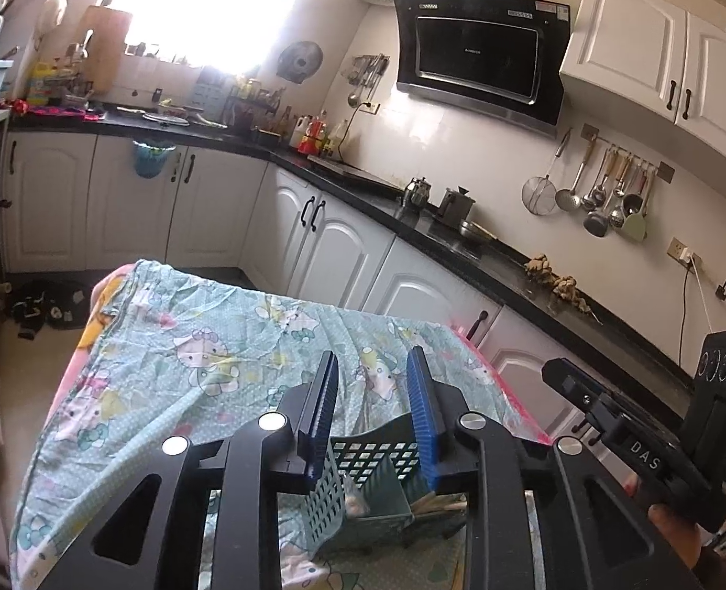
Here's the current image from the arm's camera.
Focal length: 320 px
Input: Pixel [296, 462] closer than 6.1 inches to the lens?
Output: yes
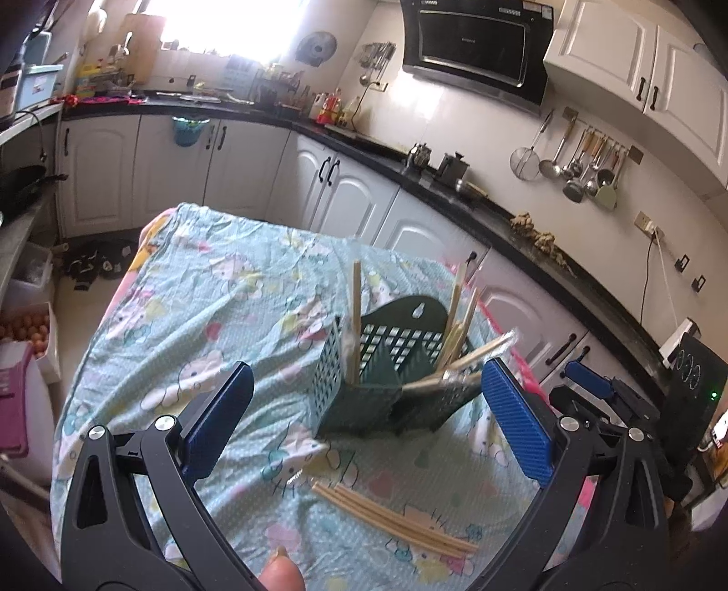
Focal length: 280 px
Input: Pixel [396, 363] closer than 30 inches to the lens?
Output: yes
